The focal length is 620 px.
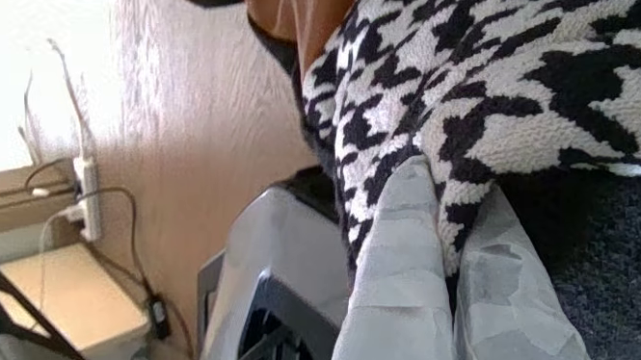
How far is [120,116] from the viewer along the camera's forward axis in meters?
1.395

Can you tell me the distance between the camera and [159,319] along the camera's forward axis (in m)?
1.496

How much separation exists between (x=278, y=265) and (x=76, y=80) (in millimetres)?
1134

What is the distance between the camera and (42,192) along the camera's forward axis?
65.42 inches

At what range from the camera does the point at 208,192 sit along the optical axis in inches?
46.55

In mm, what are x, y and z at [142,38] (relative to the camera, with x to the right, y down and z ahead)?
(-337, -268, 1241)

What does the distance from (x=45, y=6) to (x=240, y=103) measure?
2.670 feet

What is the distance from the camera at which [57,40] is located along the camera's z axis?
157.6 cm

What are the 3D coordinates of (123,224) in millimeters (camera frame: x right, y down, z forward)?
(-464, 108, 1526)

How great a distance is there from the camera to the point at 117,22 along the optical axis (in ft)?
4.307

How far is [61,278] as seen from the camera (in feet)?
5.430

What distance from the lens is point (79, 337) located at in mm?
1503

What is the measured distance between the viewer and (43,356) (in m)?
0.502

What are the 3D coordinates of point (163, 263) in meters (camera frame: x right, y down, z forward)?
(-0.346, 0.186, 1.410)

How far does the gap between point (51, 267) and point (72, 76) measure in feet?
1.669
